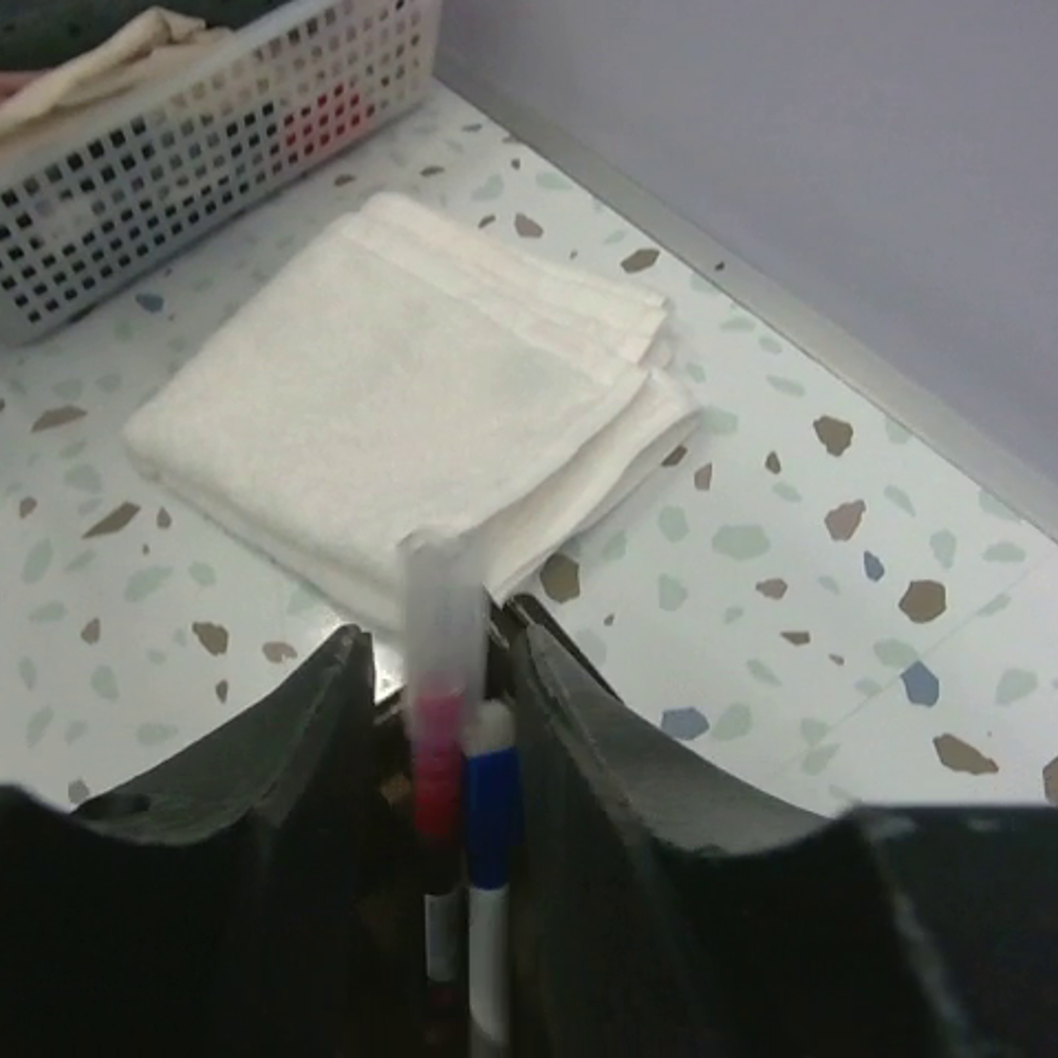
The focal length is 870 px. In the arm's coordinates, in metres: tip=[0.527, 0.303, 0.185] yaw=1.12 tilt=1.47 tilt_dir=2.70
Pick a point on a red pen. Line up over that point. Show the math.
Red pen: at (435, 607)
Going straight down, the gripper lands at: (439, 646)
Offset right in the picture: about 0.001 m
Offset up in the picture: about 0.002 m
Picture right, in the arm's axes = (cos(yaw), sin(yaw)) = (cos(1.12), sin(1.12)) = (0.436, 0.900)
Picture up, in the arm's axes = (-sin(yaw), cos(yaw)) = (-0.900, 0.436)
Move = offset right * picture right + offset up * picture up = 0.001 * (0.436, 0.900) + 0.002 * (-0.900, 0.436) = (-0.001, 0.002) m
Target = tip + move = (0.527, 0.303) + (-0.001, 0.002) = (0.526, 0.305) m
Distance to move = sqrt((-0.001)^2 + 0.002^2) = 0.002 m
Lined up already (within 0.02 m)? 0.002 < 0.02, so yes
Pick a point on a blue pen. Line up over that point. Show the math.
Blue pen: at (488, 761)
Going straight down, the gripper lands at: (439, 646)
Offset right in the picture: about 0.008 m
Offset up in the picture: about -0.019 m
Picture right, in the arm's axes = (cos(yaw), sin(yaw)) = (cos(1.12), sin(1.12)) = (0.436, 0.900)
Picture up, in the arm's axes = (-sin(yaw), cos(yaw)) = (-0.900, 0.436)
Move = offset right * picture right + offset up * picture up = 0.008 * (0.436, 0.900) + (-0.019) * (-0.900, 0.436) = (0.021, -0.001) m
Target = tip + move = (0.527, 0.303) + (0.021, -0.001) = (0.548, 0.302) m
Distance to move = sqrt(0.021^2 + (-0.001)^2) = 0.021 m
Lined up already (within 0.02 m)? 0.021 >= 0.02, so no
